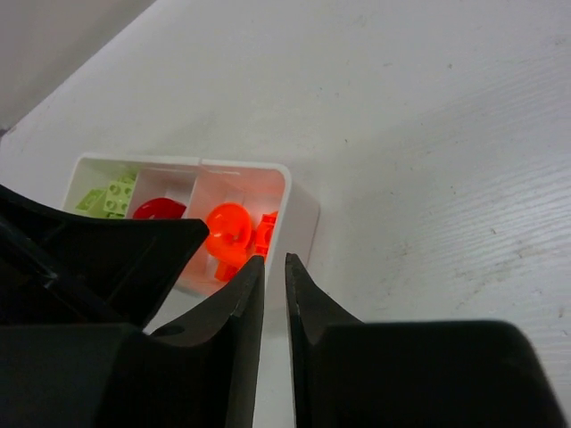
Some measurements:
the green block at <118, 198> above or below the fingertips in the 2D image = above
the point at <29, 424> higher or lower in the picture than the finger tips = lower
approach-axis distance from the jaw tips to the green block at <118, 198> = 16.1 cm
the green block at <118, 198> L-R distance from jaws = left: 16.4 cm
